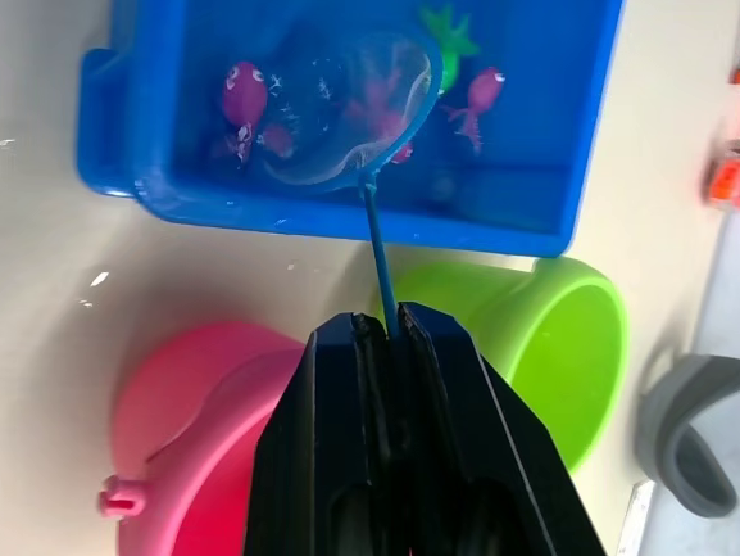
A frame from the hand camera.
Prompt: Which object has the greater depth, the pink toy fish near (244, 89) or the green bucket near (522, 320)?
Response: the green bucket

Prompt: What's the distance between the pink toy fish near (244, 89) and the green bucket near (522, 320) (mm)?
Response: 139 mm

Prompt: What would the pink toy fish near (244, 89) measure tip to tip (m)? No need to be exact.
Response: 0.03 m

